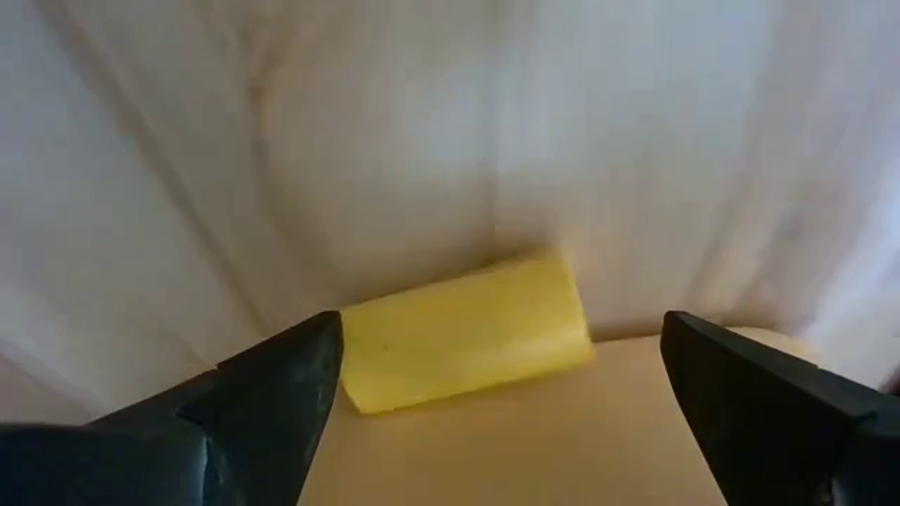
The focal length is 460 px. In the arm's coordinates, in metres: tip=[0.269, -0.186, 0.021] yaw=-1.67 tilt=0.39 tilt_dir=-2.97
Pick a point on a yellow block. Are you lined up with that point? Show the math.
Yellow block: pixel (464, 333)
Spot straight below the gripper: (494, 305)
Gap right in the image ≈ -0.007 m
Gap up in the image ≈ -0.006 m
Image right, in the arm's axes = (cos(yaw), sin(yaw)) = (cos(-1.67), sin(-1.67)) = (-0.099, -0.995)
Image up, in the arm's axes = (-sin(yaw), cos(yaw)) = (0.995, -0.099)
Move = gap right × image right + gap up × image up = -0.007 × (-0.099, -0.995) + (-0.006) × (0.995, -0.099) = (-0.005, 0.008) m
Target = tip + move = (0.269, -0.186) + (-0.005, 0.008) = (0.264, -0.178) m
Length of the move = √((-0.005)² + 0.008²) = 0.009 m
Lined up (within 0.02 m)? 0.009 < 0.02, so yes
